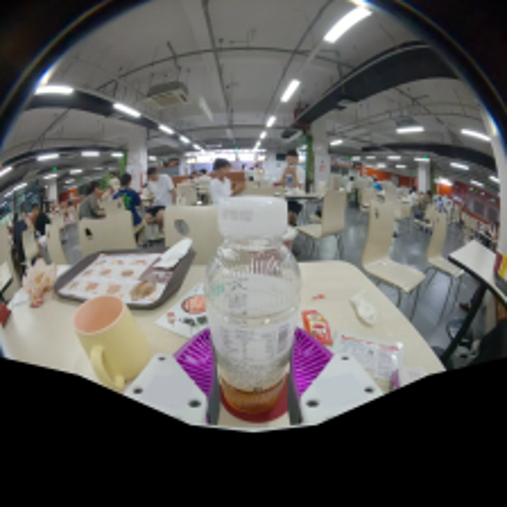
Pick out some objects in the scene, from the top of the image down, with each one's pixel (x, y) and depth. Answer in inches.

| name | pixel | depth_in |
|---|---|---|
| beige chair | [186, 193] | 118.6 |
| beige chair | [333, 204] | 66.8 |
| beige chair | [109, 207] | 71.5 |
| beige chair | [401, 211] | 115.6 |
| beige chair | [179, 222] | 28.2 |
| beige chair | [114, 231] | 27.6 |
| beige chair | [376, 261] | 48.6 |
| brown serving tray | [184, 265] | 17.1 |
| red snack packet | [315, 324] | 11.5 |
| yellow mug | [105, 327] | 8.2 |

